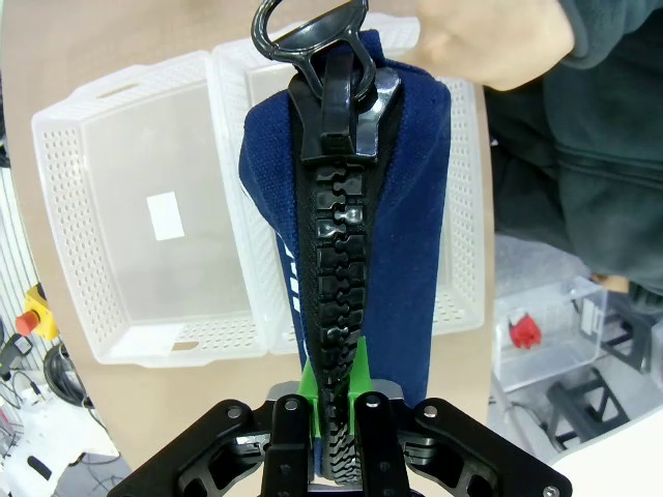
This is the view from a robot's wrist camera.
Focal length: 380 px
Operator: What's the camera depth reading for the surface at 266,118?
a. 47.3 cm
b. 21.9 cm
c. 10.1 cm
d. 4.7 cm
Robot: c
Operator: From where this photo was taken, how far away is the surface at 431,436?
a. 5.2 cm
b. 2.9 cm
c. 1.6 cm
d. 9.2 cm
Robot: d
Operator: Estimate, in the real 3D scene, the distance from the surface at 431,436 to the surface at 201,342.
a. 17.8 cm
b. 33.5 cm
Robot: b
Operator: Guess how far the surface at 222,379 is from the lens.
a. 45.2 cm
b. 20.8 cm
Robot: a
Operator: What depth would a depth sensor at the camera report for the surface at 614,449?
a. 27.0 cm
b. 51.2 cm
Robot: b
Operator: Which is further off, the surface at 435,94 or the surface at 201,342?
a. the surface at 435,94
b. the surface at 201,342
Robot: b
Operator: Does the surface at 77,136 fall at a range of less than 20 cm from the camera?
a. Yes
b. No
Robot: b
